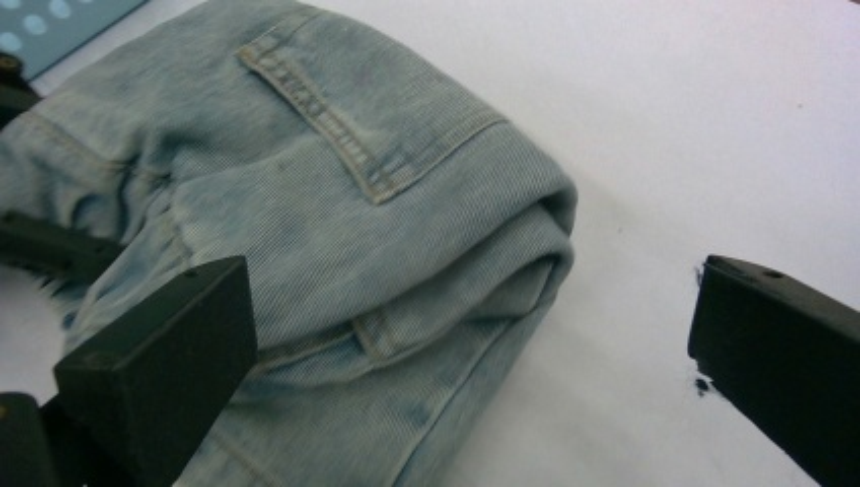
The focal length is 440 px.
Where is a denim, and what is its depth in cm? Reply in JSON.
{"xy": [335, 203], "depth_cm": 14.1}
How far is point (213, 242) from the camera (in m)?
0.129
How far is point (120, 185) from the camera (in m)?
0.146
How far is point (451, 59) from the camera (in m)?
0.232
